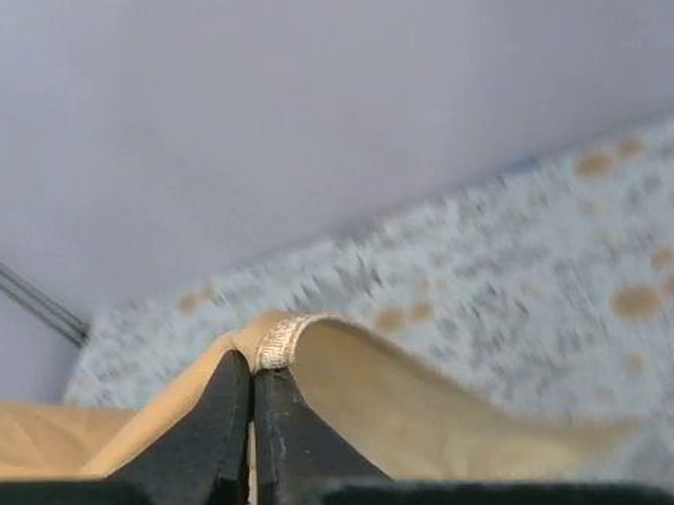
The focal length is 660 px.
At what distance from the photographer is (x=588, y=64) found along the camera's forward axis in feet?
2.435

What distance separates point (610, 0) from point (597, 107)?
125 mm

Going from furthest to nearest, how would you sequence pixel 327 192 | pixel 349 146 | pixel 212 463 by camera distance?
1. pixel 327 192
2. pixel 349 146
3. pixel 212 463

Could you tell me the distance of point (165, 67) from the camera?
0.766m

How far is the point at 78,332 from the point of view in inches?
45.80

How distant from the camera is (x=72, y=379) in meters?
1.078

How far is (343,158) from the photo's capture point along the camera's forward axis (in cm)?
85.5

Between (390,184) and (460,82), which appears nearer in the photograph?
(460,82)

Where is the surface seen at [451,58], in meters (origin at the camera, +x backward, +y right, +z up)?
(-0.744, 0.121, 0.210)

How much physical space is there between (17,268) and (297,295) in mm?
515

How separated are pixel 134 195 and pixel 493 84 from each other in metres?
0.502

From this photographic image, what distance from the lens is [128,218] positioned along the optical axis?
95.9 cm

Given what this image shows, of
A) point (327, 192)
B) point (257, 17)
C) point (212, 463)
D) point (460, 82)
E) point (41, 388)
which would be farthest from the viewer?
point (41, 388)

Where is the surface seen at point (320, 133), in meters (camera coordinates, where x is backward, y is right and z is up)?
(-0.827, -0.024, 0.148)

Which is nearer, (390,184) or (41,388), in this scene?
(390,184)

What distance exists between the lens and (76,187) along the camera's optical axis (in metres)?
0.918

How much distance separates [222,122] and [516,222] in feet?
1.224

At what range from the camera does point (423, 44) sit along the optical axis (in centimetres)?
73.3

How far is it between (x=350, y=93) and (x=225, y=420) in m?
0.718

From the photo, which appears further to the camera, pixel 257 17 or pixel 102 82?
pixel 102 82

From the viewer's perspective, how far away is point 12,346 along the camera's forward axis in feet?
3.451

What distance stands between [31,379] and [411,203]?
70.0 centimetres

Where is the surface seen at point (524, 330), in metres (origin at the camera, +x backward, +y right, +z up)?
(-0.697, 0.188, -0.081)
